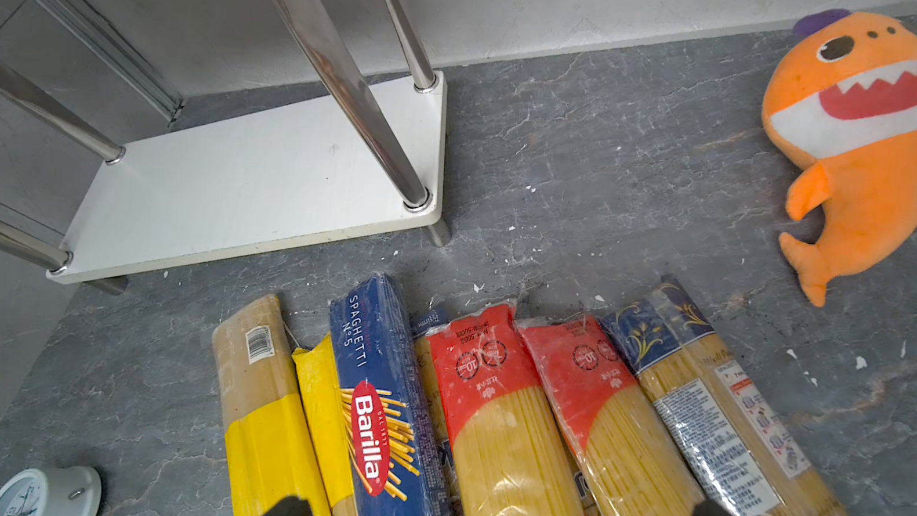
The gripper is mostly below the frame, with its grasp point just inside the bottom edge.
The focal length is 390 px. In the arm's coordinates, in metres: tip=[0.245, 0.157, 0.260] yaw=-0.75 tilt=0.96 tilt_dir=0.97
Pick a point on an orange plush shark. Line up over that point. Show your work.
Orange plush shark: at (859, 144)
Going straight down, the gripper lands at: (556, 508)
Offset right in the image: about 0.260 m
Offset up in the image: about 0.241 m
Image right, in the arm's axes = (cos(yaw), sin(yaw)) = (cos(-0.75), sin(-0.75)) = (0.732, -0.682)
Image up, in the arm's axes = (-sin(yaw), cos(yaw)) = (0.682, 0.732)
Move = offset right * image right + offset up * image up = 0.260 * (0.732, -0.682) + 0.241 * (0.682, 0.732) = (0.355, -0.001) m
Goal = tip + move = (0.245, 0.157) + (0.355, -0.001) = (0.600, 0.156) m
Distance to move = sqrt(0.355^2 + (-0.001)^2) = 0.355 m
Lined up before the move (within 0.02 m)? 0.355 >= 0.02, so no
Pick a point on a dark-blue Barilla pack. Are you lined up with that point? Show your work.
Dark-blue Barilla pack: at (382, 427)
Going straight down, the gripper lands at: (556, 508)
Offset right in the image: about -0.129 m
Offset up in the image: about 0.053 m
Image right, in the arm's axes = (cos(yaw), sin(yaw)) = (cos(-0.75), sin(-0.75)) = (0.732, -0.682)
Image up, in the arm's axes = (-sin(yaw), cos(yaw)) = (0.682, 0.732)
Move = offset right * image right + offset up * image up = -0.129 * (0.732, -0.682) + 0.053 * (0.682, 0.732) = (-0.058, 0.127) m
Goal = tip + move = (0.245, 0.157) + (-0.058, 0.127) = (0.187, 0.284) m
Distance to move = sqrt((-0.058)^2 + 0.127^2) = 0.140 m
Lined up (within 0.02 m)? 0.140 >= 0.02, so no
